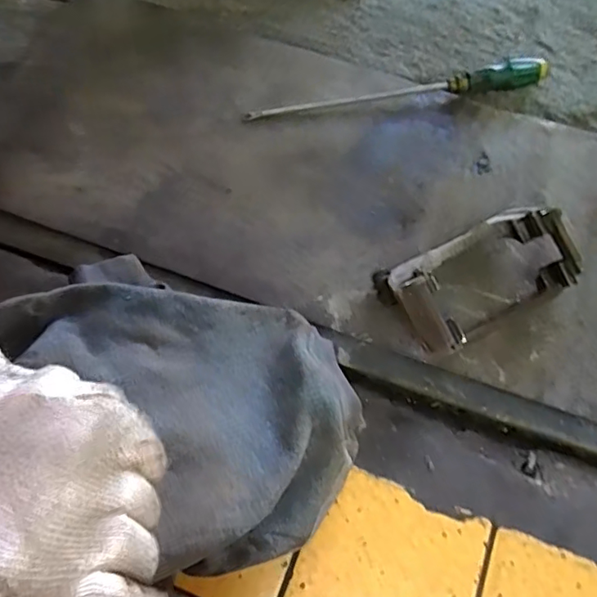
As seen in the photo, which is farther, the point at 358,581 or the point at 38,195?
the point at 38,195

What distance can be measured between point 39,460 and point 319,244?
0.44 meters

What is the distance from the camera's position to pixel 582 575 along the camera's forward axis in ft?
1.53

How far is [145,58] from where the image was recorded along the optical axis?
720 millimetres

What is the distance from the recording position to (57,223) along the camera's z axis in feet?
2.07

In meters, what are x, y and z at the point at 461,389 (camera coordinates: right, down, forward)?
(0.167, 0.093, 0.563)

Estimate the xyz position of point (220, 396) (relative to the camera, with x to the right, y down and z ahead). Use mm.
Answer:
(-67, 84, 470)

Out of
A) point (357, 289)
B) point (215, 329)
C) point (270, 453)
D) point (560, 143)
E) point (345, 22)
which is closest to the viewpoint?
point (270, 453)

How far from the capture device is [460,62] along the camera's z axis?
72.9 centimetres

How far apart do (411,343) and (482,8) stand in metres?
0.49

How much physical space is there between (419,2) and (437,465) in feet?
2.01

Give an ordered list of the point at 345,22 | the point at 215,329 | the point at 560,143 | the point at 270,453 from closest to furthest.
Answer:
the point at 270,453 < the point at 215,329 < the point at 560,143 < the point at 345,22

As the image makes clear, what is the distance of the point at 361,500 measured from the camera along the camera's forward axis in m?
0.49

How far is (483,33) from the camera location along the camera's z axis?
2.410 ft

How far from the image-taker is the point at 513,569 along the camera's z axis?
468 millimetres

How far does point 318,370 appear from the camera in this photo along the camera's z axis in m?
0.47

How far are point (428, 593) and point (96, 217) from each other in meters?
0.51

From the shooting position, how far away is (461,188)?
64.8 cm

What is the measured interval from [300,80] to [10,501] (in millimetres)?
623

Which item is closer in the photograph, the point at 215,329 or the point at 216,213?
the point at 215,329

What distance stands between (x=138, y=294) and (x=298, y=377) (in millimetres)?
157

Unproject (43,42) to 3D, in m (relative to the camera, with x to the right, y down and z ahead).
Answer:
(-0.340, -0.341, 0.732)
